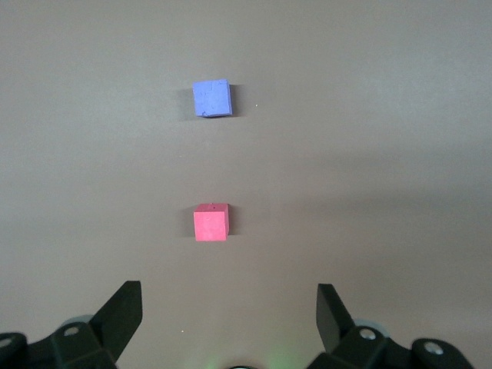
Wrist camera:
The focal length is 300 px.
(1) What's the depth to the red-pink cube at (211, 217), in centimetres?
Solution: 57.4
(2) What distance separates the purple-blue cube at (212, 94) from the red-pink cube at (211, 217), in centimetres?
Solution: 22.7
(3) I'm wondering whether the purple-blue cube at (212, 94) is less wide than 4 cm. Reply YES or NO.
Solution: NO
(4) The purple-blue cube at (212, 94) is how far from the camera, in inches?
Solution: 20.7
